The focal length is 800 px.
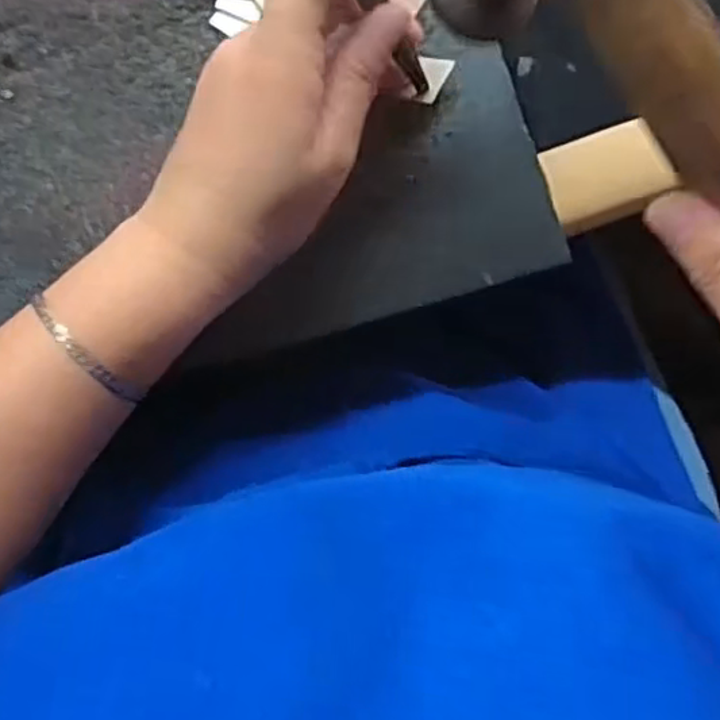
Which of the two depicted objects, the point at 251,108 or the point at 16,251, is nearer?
the point at 251,108

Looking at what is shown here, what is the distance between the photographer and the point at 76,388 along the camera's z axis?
0.911 feet

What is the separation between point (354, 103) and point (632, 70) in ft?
0.294

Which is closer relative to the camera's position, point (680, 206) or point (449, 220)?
point (680, 206)

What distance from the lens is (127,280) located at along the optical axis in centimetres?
28.4

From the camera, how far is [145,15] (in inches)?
13.43

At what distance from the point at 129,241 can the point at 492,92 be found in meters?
0.168

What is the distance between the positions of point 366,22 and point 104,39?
128mm

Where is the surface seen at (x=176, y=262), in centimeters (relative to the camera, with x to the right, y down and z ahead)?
(-6.8, -3.6, 28.5)

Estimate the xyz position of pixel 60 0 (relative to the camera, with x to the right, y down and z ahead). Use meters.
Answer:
(-0.134, -0.161, 0.335)

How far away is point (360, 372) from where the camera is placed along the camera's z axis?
407mm

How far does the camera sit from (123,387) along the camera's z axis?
0.966 ft

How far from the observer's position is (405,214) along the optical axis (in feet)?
1.154

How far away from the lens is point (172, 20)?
0.342 m

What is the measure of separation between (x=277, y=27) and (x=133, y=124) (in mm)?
102

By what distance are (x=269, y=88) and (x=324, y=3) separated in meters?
0.034

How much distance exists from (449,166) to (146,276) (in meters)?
0.143

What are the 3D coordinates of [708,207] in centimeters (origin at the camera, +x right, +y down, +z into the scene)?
(10.3, -4.7, 26.5)

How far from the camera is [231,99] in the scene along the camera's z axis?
276 mm

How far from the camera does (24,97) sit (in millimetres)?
333
